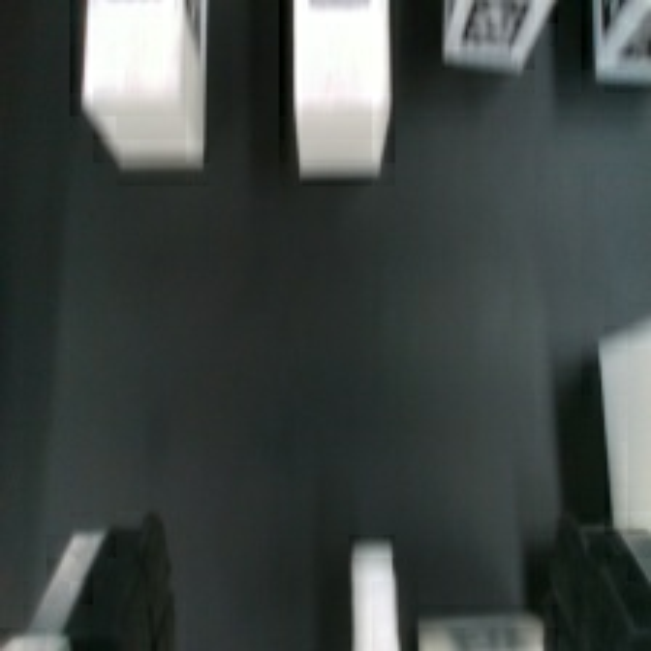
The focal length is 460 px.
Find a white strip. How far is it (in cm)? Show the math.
Location: (373, 597)
Opposite edges: (353, 595), (396, 595)
Apparent size = 396 − 353 = 43 px
Actual size ≈ 1.3 cm
Depth = focal length × actual size ÷ apparent size = 460 × 1.3 ÷ 43 = 13.9 cm
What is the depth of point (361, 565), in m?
0.14
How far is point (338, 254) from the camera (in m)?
0.17
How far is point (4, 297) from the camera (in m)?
0.17
